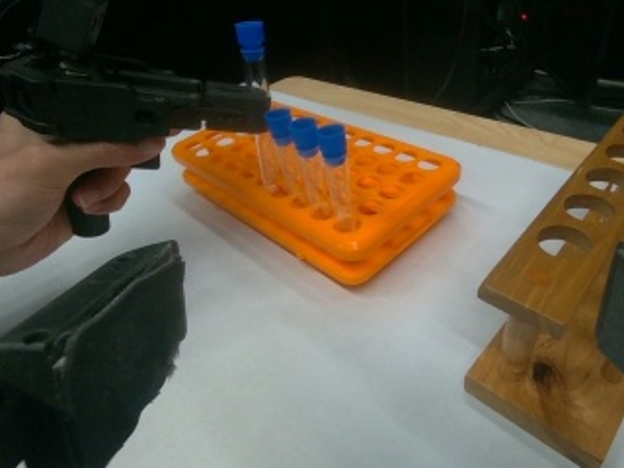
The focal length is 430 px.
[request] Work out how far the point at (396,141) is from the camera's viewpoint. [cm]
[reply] 34.6
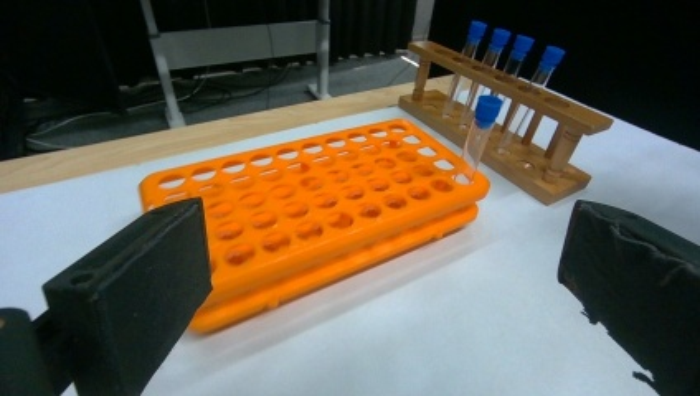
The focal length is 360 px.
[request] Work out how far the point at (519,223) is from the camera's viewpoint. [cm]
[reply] 32.3
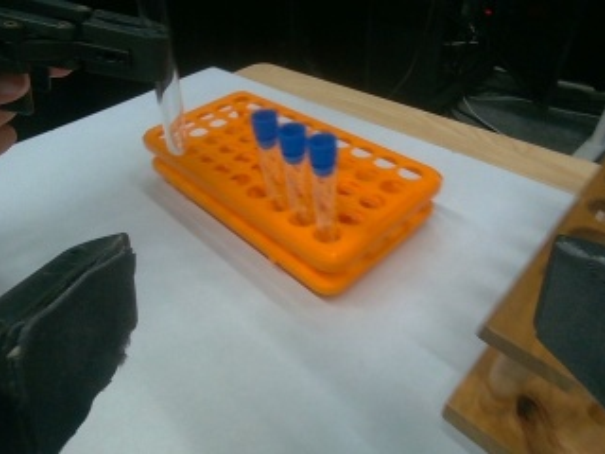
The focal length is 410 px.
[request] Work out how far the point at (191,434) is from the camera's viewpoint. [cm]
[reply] 21.7
